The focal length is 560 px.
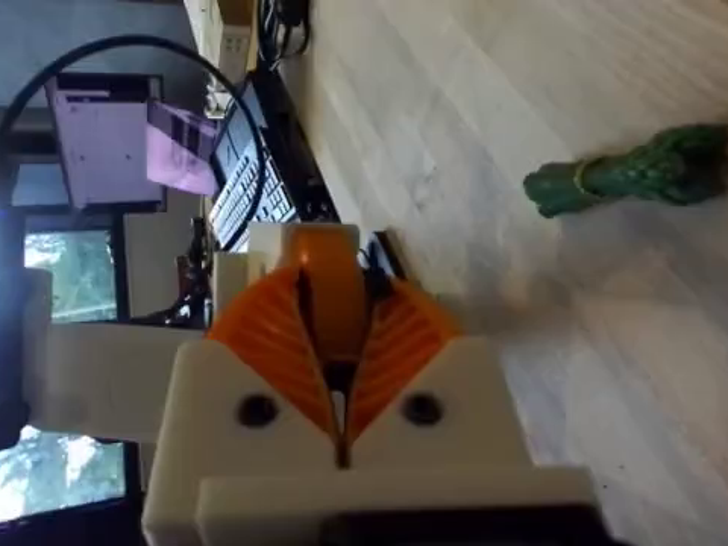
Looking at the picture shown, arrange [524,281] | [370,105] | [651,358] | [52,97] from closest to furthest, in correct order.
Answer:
[651,358] < [524,281] < [370,105] < [52,97]

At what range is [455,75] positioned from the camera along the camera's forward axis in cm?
42.0

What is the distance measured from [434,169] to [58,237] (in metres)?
2.80

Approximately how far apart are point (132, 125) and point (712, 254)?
6.555ft

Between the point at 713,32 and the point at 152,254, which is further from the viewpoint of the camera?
the point at 152,254

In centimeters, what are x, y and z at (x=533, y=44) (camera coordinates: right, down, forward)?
(10.3, -14.0, 34.5)

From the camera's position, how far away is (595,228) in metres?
0.31

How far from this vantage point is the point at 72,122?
1835 millimetres

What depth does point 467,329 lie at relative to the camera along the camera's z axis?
0.42 meters

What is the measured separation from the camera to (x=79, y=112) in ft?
6.01

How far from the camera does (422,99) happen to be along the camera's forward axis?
0.47 metres

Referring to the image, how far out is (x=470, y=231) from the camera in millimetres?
409

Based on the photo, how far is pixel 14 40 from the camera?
2.23 meters

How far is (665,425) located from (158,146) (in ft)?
6.50

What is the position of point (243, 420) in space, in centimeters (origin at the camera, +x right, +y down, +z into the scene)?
(-3.1, 3.9, 14.3)

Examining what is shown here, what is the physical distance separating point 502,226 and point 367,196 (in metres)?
0.22

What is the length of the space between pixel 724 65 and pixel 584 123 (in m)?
0.07

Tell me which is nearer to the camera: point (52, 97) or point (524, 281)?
point (524, 281)

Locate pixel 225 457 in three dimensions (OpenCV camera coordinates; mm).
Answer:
(-33, 44, 131)

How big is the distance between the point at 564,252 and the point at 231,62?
1353mm

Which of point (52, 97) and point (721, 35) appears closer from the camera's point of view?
point (721, 35)

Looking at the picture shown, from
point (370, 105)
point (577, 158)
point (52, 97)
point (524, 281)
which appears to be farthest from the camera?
point (52, 97)

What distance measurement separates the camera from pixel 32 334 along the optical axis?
0.940ft
